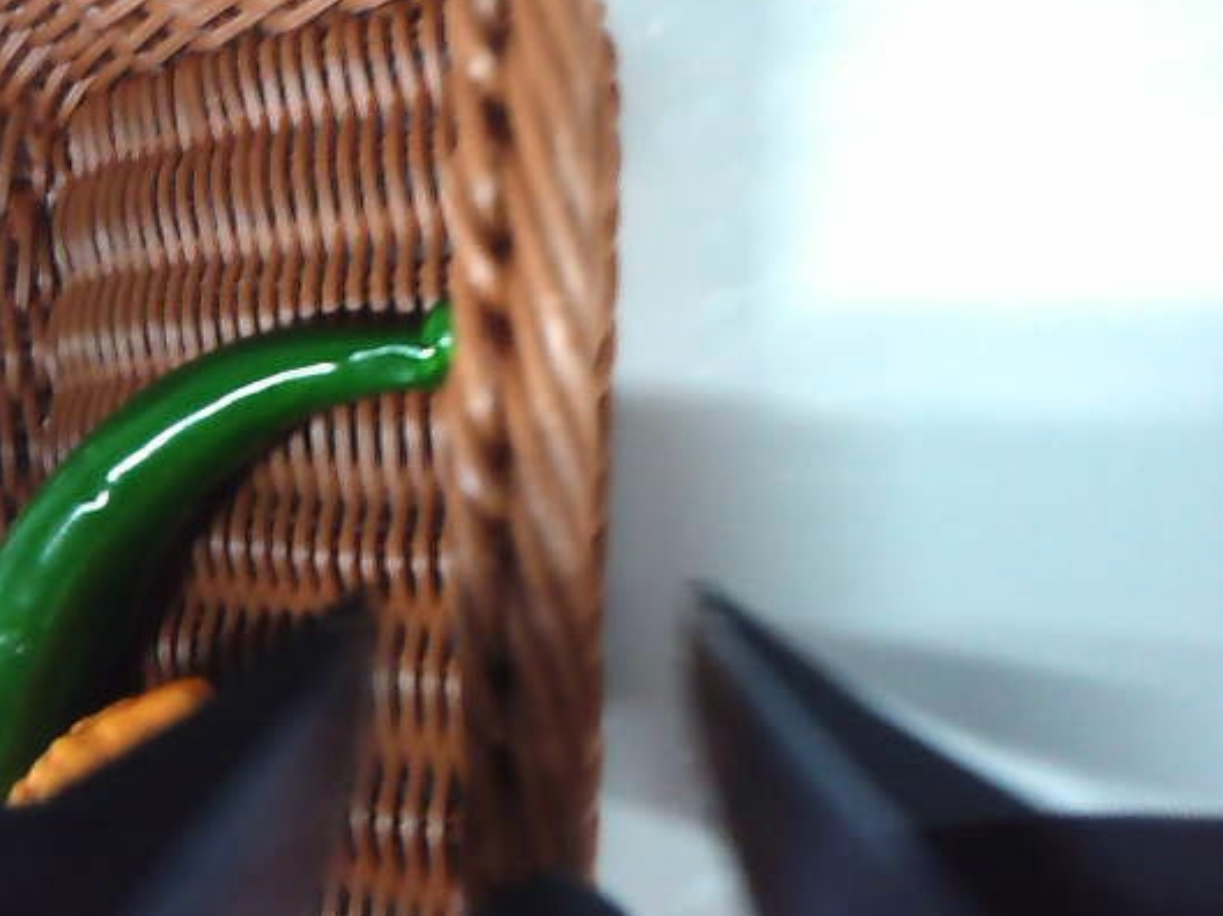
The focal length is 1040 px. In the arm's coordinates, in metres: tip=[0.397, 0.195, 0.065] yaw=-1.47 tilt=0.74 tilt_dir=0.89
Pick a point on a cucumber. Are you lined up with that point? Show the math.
Cucumber: pixel (123, 528)
Going straight down, the gripper lands at: (669, 596)
Gap right in the image ≈ -0.084 m
Gap up in the image ≈ 0.010 m
Image right, in the arm's axes = (cos(yaw), sin(yaw)) = (cos(-1.47), sin(-1.47)) = (0.101, -0.995)
Image up, in the arm's axes = (-sin(yaw), cos(yaw)) = (0.995, 0.101)
Move = gap right × image right + gap up × image up = -0.084 × (0.101, -0.995) + 0.010 × (0.995, 0.101) = (0.001, 0.085) m
Target = tip + move = (0.397, 0.195) + (0.001, 0.085) = (0.398, 0.280) m
Distance to move = √(0.001² + 0.085²) = 0.085 m
Lined up (within 0.02 m)? 0.085 ≥ 0.02, so no
